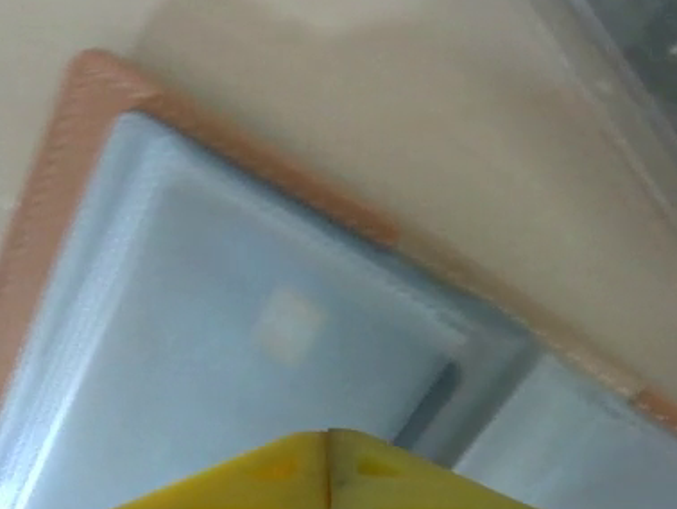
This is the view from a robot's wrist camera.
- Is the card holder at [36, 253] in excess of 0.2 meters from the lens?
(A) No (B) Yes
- A
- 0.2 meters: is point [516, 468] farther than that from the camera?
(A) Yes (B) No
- B
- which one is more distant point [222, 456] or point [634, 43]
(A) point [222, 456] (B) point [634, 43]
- A
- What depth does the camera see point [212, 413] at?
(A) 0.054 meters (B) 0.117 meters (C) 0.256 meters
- B
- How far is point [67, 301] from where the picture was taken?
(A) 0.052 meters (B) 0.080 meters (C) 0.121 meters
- C
